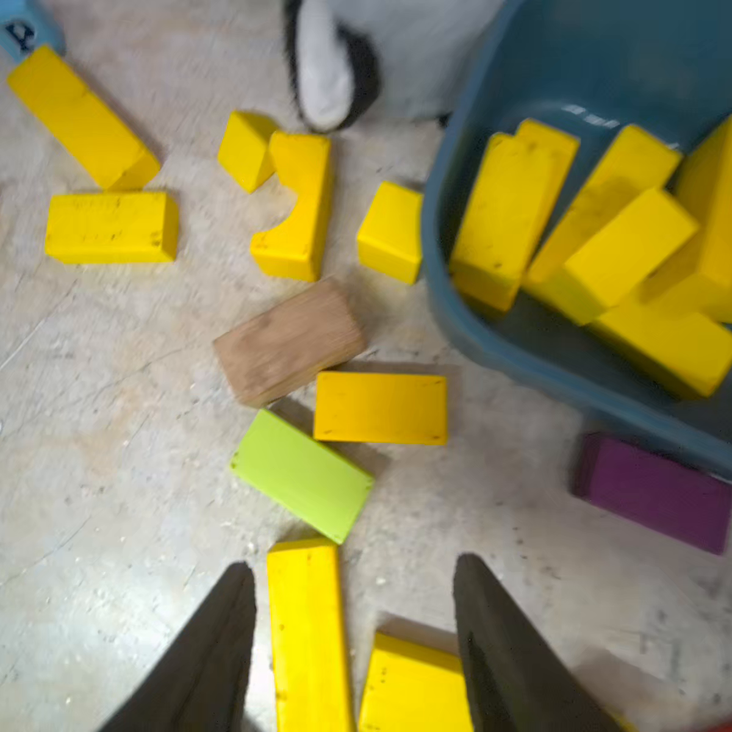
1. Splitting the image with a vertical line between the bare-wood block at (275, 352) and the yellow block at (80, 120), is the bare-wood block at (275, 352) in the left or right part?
right
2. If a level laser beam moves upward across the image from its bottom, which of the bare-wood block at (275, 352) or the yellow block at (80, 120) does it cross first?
the bare-wood block
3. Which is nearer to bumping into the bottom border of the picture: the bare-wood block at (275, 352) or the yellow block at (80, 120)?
the bare-wood block
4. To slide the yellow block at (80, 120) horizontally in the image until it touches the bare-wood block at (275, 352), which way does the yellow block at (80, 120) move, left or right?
right
